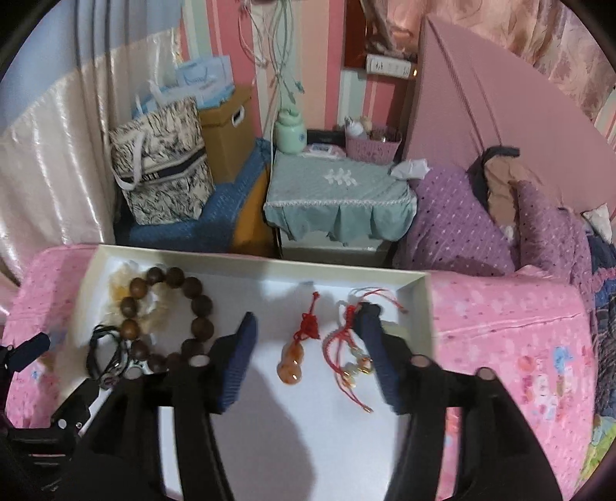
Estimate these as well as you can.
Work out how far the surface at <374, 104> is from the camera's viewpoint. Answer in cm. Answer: about 71.0 cm
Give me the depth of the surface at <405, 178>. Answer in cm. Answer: about 70.6 cm
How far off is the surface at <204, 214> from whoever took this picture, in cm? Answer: about 60.2 cm
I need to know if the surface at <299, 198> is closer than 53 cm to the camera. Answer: no
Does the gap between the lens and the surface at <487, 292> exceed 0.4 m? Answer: no
